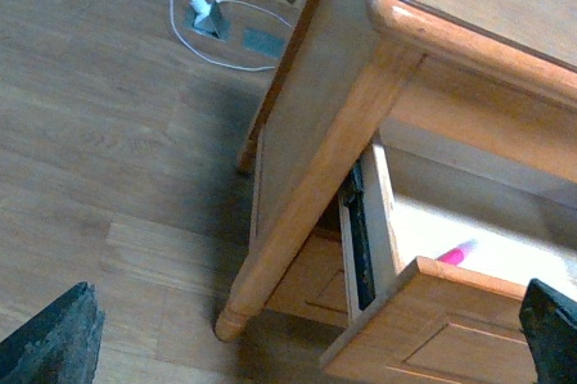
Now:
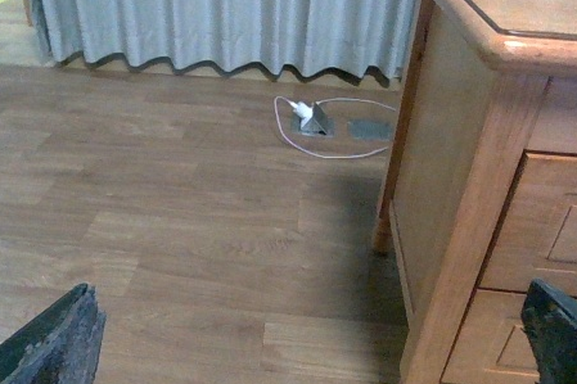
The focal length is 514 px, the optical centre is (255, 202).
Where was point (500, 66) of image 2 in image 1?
[383, 29]
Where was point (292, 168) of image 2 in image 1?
[175, 66]
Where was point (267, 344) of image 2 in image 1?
[110, 244]
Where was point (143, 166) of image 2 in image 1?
[7, 24]
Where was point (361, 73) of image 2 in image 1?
out of view
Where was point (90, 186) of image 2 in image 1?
out of view
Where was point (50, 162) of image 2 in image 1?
out of view
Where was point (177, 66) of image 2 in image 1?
out of view
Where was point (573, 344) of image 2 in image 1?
on the gripper
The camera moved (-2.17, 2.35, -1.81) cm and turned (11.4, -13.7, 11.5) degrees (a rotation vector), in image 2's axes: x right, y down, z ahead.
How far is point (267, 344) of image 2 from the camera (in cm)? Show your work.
In image 1: (110, 244)
Lens distortion: small
With the camera's turn undone = (110, 244) rotated by (-11.4, 13.7, -11.5) degrees = (254, 363)
Parallax in y = 363 − 344 = 19 px
Pixels from centre = 363 − 202 = 161 px
Depth = (focal length × move down − pixels from centre × move ahead) ÷ parallax = (514 × 2.35 − 161 × (-1.81)) ÷ 19 = (1207.9 − (-291.41)) ÷ 19 = 1499.31 ÷ 19 = 78.9 cm
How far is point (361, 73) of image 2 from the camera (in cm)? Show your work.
In image 1: out of view, so can't triangulate
Estimated depth ≈ 171.1 cm
